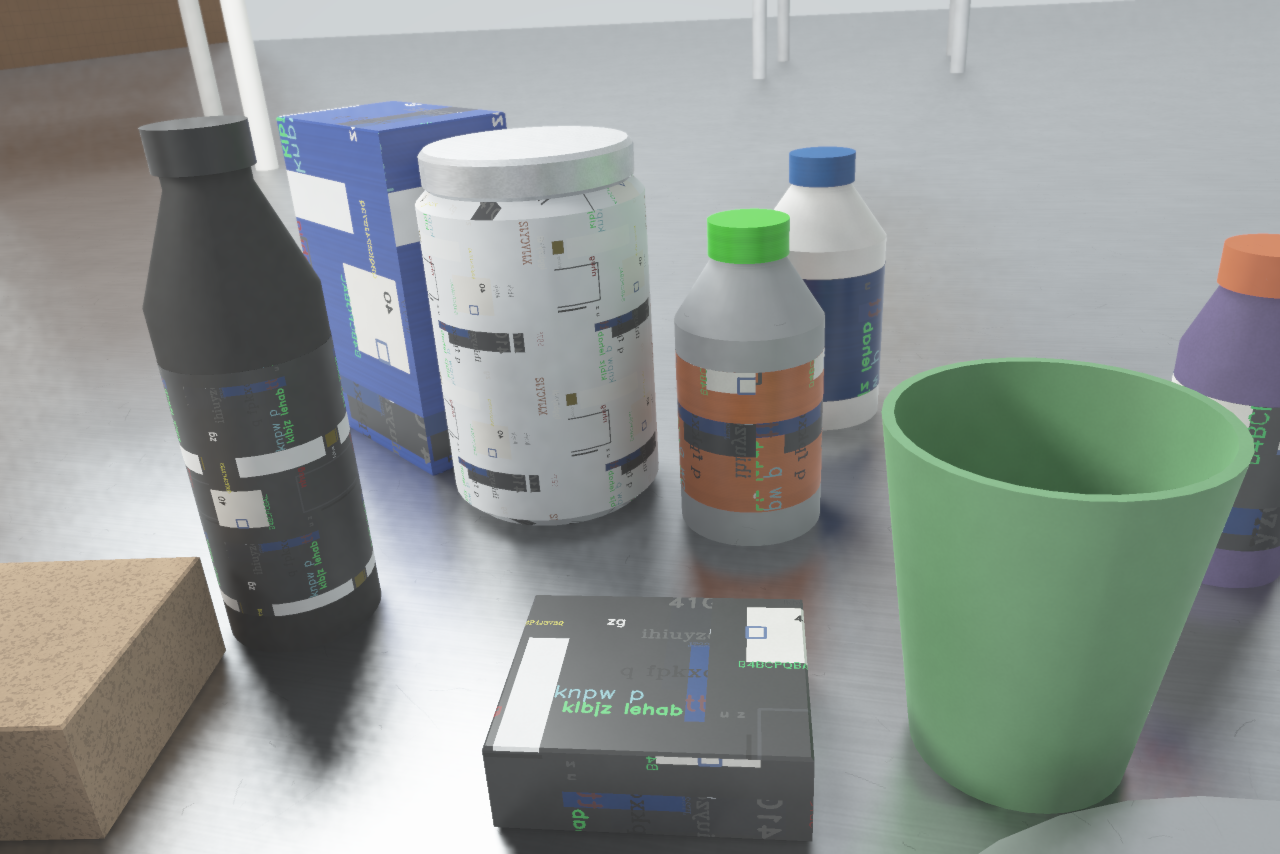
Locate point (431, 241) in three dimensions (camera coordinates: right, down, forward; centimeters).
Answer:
(-7.8, -6.9, 36.8)

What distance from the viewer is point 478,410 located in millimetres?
385

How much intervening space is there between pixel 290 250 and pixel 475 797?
17.2 cm

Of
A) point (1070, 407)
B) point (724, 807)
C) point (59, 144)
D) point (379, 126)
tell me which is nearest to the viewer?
point (724, 807)

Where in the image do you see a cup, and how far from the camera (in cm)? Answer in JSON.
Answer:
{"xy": [1044, 574], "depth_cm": 21.7}

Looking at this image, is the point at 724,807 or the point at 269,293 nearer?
the point at 724,807

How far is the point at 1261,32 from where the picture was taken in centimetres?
231.7

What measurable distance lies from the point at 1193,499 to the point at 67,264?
913mm

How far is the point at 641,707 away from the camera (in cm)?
26.0

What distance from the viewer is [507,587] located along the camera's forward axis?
1.200 feet

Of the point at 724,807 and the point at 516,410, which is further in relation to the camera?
the point at 516,410

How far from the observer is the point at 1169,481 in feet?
0.843

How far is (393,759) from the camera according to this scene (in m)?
0.287

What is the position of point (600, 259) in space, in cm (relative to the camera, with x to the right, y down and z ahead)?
(-1.5, -6.2, 36.2)

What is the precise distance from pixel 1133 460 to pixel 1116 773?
8.2 centimetres

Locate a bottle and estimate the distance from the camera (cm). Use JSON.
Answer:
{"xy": [254, 394], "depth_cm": 29.9}

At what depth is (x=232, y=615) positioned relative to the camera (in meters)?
0.339

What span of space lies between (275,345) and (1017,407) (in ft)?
0.719

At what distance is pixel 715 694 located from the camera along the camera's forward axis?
264mm
